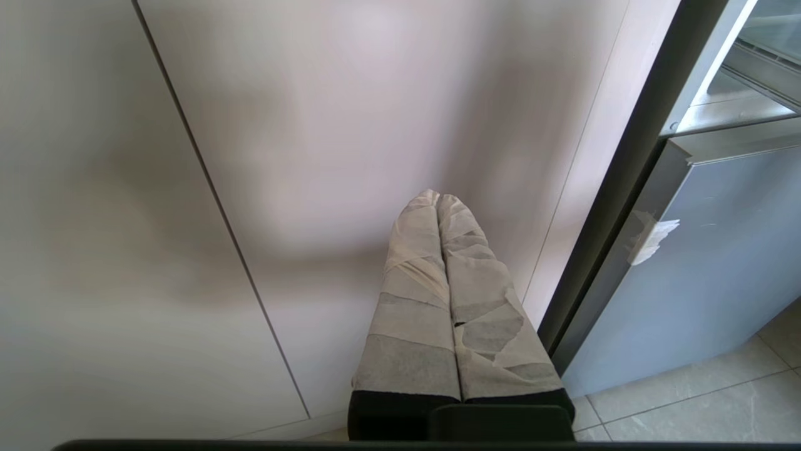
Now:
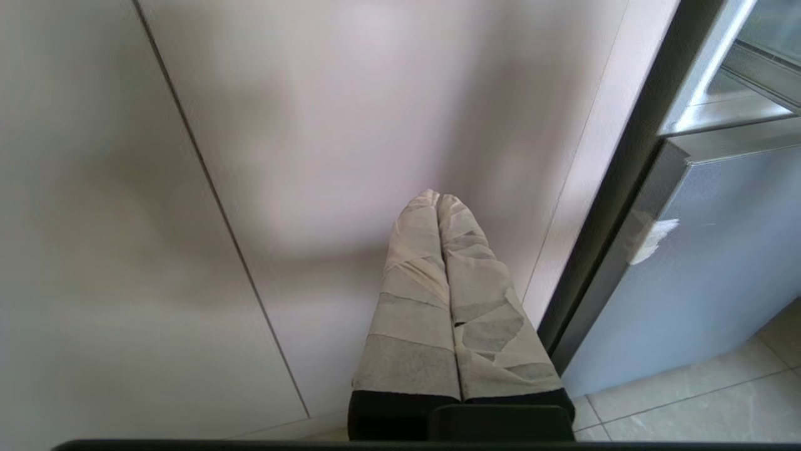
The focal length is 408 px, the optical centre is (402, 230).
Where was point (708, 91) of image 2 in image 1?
[711, 91]
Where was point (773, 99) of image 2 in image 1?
[776, 99]
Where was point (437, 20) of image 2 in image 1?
[438, 21]
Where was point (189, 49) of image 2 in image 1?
[189, 49]
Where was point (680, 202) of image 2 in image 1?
[681, 203]
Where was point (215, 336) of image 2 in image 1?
[215, 336]
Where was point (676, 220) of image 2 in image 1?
[677, 221]
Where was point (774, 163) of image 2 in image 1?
[776, 164]
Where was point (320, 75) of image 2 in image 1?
[321, 75]
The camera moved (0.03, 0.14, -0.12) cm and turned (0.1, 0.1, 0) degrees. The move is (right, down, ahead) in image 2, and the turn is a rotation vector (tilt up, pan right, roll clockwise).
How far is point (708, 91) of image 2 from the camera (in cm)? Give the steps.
Same point in image 1: (711, 91)
Lens distortion: small
With the camera's turn undone = (711, 91) rotated by (-0.1, -0.1, 0) degrees = (710, 92)
Parallax in x = 710 - 708 = 2 px, too small to triangulate
Depth ≈ 51.2 cm
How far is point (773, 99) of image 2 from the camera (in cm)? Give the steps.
Same point in image 1: (776, 99)
Lens distortion: small
With the camera's turn undone = (776, 99) rotated by (-0.1, -0.1, 0) degrees = (774, 100)
Parallax in x = 774 - 773 = 1 px, too small to triangulate
Depth ≈ 50.5 cm
